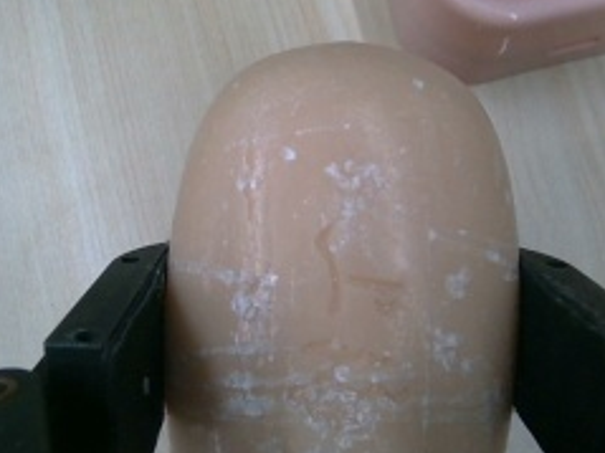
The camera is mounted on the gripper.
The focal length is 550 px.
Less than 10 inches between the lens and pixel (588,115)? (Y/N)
Y
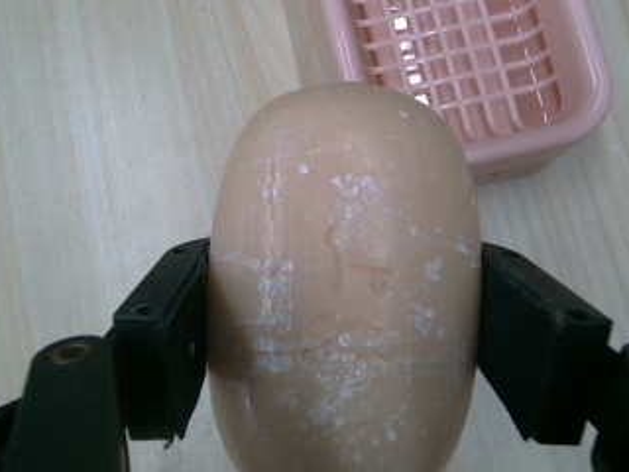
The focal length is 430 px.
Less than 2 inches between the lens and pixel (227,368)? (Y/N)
N
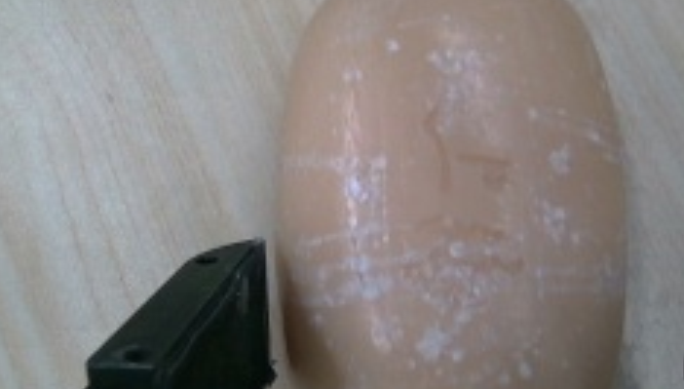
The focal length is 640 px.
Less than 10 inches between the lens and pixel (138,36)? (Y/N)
Y
